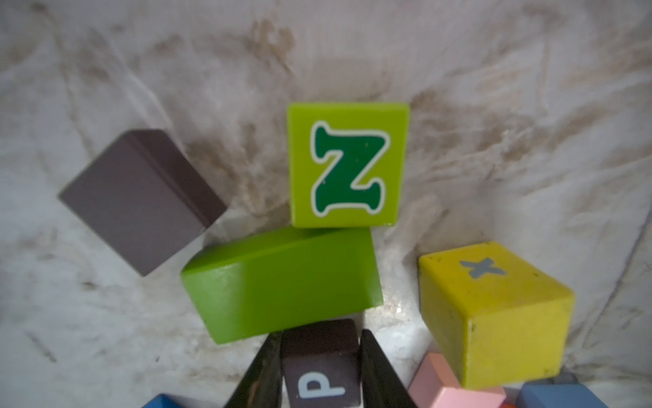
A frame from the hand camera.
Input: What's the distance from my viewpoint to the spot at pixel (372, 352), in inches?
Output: Depth: 3.1 inches.
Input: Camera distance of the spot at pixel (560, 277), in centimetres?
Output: About 9.2 centimetres from the camera.
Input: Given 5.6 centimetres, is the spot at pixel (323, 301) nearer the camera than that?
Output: no
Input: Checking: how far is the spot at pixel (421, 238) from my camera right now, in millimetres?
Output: Approximately 84 millimetres.
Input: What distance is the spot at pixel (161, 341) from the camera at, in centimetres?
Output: 9.7 centimetres from the camera.
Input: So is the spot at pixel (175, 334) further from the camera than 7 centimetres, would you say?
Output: yes
